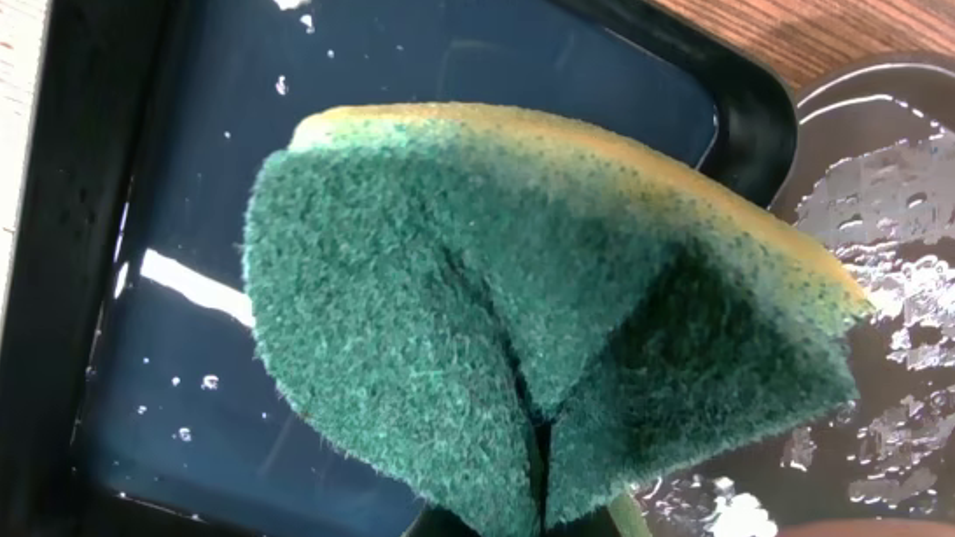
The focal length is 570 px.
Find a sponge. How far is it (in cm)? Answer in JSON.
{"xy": [536, 336], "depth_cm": 6.9}
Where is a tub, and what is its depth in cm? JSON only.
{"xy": [63, 303], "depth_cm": 18.4}
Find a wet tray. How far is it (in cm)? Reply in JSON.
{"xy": [938, 284], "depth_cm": 21.3}
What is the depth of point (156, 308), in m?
0.207
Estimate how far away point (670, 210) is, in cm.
6.6
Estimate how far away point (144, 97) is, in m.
0.174
